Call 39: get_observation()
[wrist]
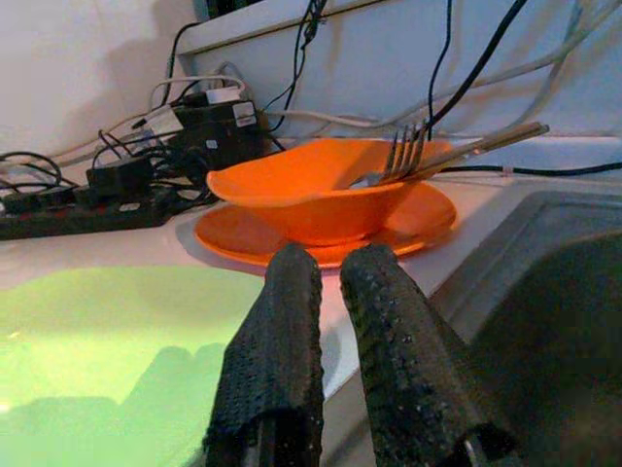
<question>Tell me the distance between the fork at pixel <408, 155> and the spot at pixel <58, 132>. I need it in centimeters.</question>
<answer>62.2 cm</answer>
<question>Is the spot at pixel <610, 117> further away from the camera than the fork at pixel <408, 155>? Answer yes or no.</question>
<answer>yes</answer>
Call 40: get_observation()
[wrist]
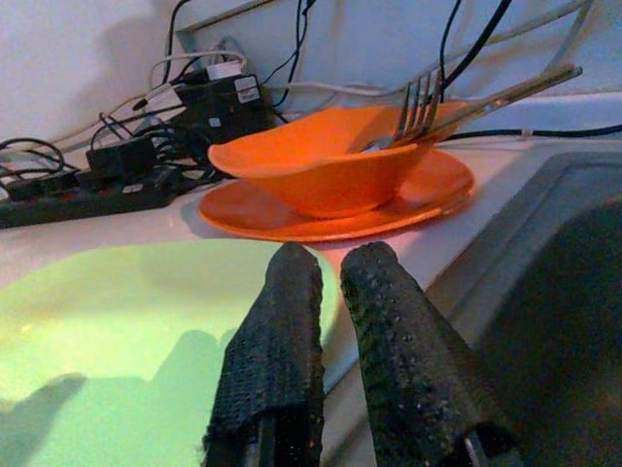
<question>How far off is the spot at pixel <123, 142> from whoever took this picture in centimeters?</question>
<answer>41.5 cm</answer>
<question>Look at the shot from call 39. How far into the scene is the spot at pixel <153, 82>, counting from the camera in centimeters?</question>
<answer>70.4 cm</answer>
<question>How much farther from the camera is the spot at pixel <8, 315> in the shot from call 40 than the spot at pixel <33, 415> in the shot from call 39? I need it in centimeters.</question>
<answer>4.6 cm</answer>
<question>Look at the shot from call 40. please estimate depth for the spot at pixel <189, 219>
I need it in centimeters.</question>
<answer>37.0 cm</answer>
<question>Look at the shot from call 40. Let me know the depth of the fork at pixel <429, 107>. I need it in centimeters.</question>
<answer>23.1 cm</answer>
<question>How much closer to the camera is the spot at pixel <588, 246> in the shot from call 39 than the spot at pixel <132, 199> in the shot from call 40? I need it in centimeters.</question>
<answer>15.6 cm</answer>
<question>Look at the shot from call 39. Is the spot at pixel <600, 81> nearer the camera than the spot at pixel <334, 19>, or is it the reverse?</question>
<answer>the spot at pixel <600, 81></answer>
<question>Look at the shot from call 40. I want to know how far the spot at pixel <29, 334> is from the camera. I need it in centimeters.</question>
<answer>21.9 cm</answer>
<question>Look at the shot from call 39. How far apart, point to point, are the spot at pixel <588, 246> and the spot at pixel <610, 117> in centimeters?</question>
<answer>15.2 cm</answer>
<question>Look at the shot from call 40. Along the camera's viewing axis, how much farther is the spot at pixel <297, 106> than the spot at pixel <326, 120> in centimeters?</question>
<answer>19.6 cm</answer>
